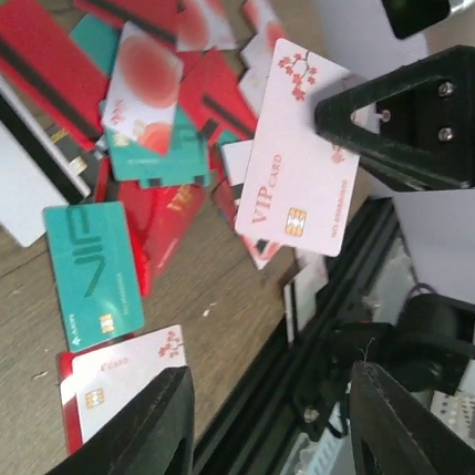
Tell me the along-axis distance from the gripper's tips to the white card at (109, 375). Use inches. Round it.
about 5 in
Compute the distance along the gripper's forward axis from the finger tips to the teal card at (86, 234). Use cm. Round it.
about 17 cm
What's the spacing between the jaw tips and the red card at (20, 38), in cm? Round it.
about 26 cm
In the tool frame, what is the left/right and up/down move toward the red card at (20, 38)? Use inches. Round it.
left: 6 in and up: 3 in
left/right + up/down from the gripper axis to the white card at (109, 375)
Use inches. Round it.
left: 4 in and down: 5 in
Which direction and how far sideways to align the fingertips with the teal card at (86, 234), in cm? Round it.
left: 11 cm
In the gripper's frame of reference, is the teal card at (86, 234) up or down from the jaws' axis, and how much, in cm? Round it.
down: 4 cm
